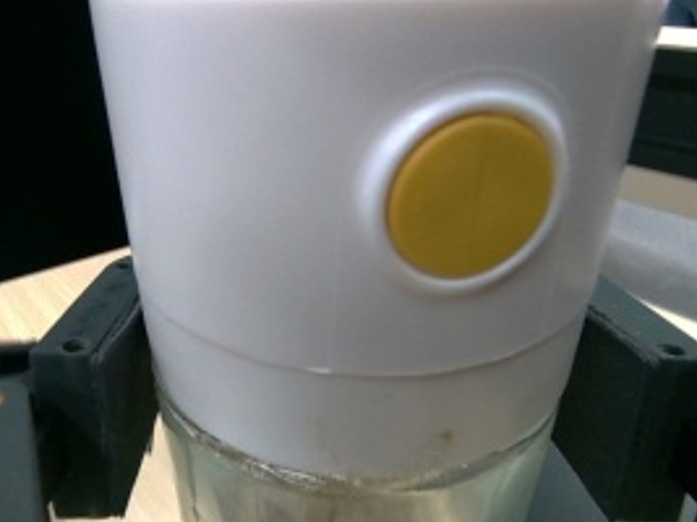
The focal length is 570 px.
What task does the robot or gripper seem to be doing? Gripping a container-like object
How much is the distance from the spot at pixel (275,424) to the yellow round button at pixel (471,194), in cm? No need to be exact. 3 centimetres
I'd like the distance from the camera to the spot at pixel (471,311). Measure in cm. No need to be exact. 6 centimetres
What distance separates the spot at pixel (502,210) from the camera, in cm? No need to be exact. 6 centimetres
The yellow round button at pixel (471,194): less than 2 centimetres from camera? no
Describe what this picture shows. A close-up of a white plastic object with a round yellow button and a clear lower part, positioned between two dark gripper jaws above a light wood-look surface.
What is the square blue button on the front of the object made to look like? The button is round and yellow, not square and blue.
